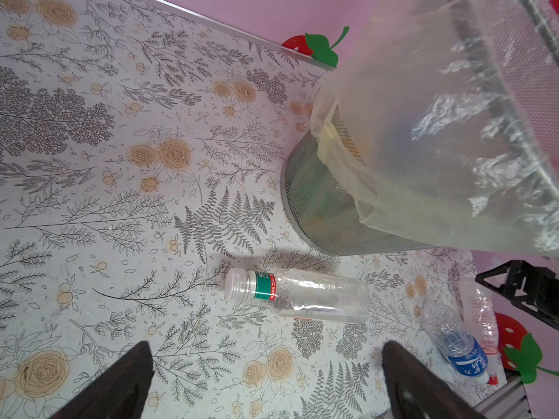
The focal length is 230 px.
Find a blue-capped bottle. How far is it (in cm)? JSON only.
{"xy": [443, 325], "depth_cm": 44.2}
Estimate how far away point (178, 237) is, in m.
0.305
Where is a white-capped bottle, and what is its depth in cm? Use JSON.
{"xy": [303, 294], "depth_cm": 29.5}
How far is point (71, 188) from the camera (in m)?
0.268
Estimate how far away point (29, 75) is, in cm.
27.5
